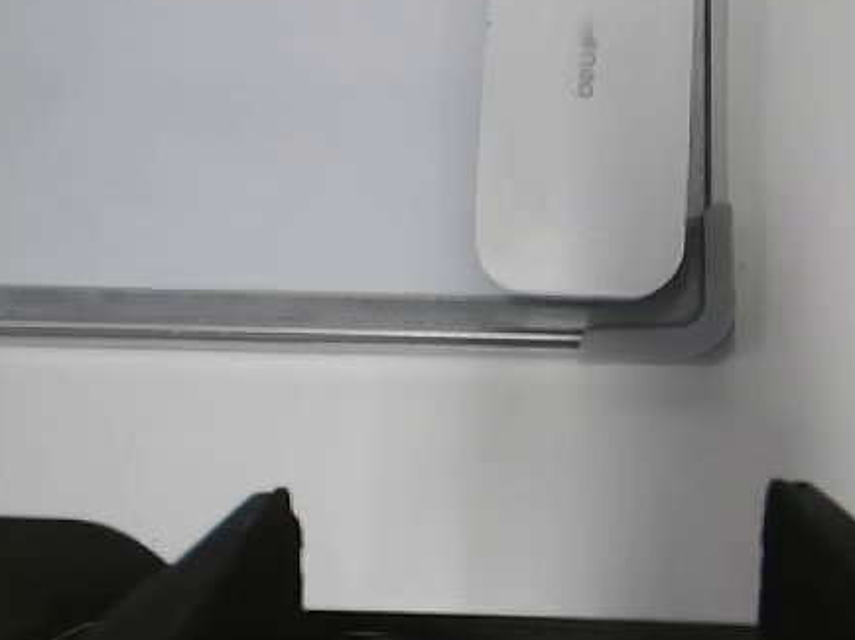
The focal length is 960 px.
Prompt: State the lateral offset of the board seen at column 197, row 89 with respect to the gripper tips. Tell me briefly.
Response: Roughly 10.4 cm to the left for the board seen at column 197, row 89.

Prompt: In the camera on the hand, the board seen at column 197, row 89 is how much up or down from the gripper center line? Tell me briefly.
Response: Looks like 1.8 cm up.

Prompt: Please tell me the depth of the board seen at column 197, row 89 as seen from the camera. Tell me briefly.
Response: It's roughly 32.3 cm from the lens.

